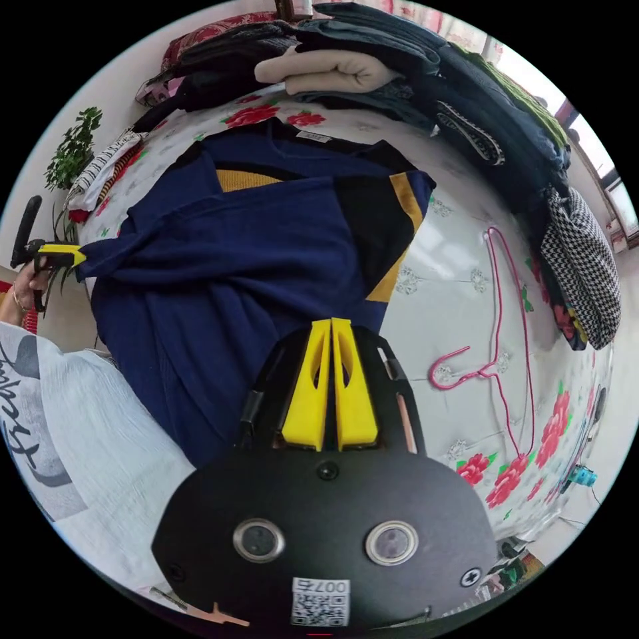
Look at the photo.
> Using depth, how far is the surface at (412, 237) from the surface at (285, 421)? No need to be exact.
24 centimetres
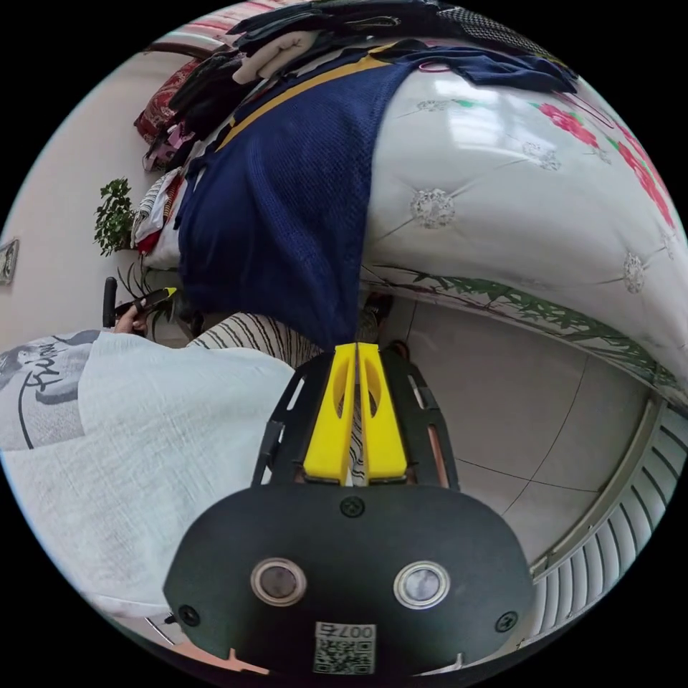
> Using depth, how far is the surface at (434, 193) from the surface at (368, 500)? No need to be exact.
20 centimetres
